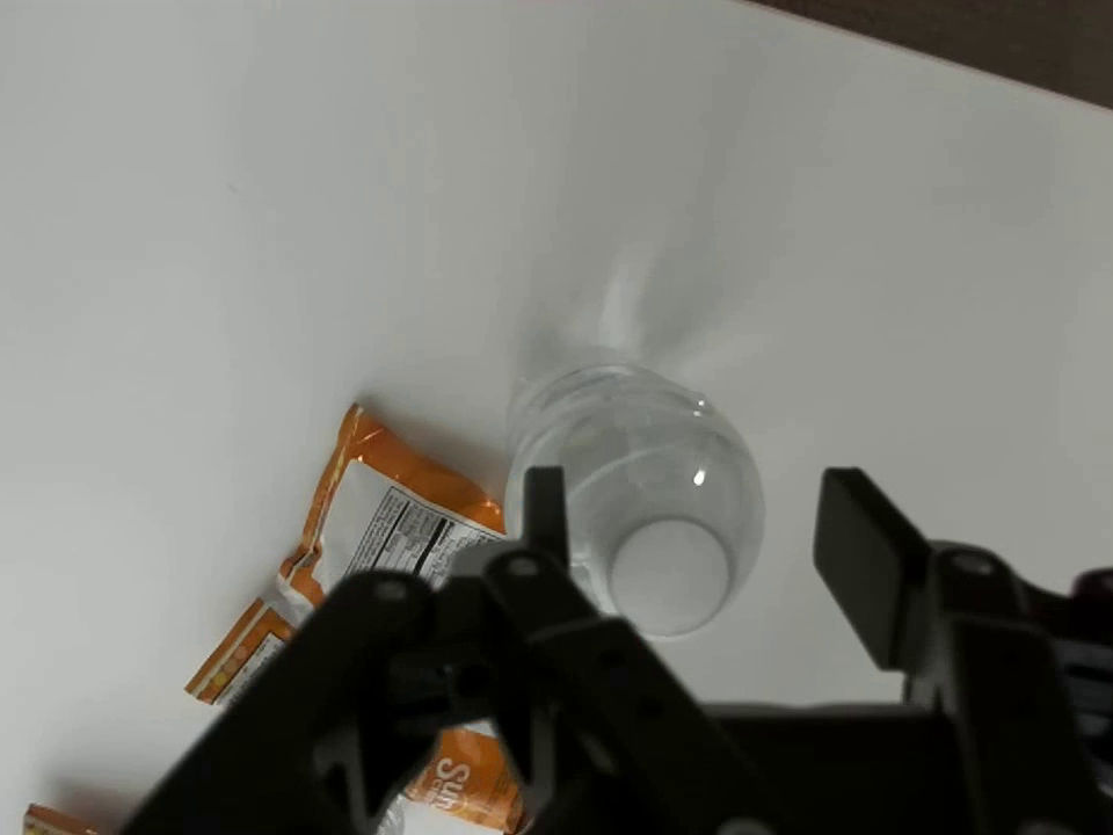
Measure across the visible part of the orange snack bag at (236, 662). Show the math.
Actual size ~ 4.8 cm
Endpoints: (205, 702), (277, 612)
Size in the image = sqrt((277 - 205)**2 + (702 - 612)**2) = 115 px
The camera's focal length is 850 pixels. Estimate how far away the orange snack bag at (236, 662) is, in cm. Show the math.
Distance from the camera = focal length * actual size / size in the image = 850 * 4.8 / 115 = 35.5 cm
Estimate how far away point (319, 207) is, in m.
0.336
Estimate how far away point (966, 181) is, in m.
0.343
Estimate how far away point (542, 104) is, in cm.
33.3
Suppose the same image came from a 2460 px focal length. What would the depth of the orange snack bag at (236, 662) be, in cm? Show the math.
Distance from the camera = focal length * actual size / size in the image = 2460 * 4.8 / 115 = 102.7 cm
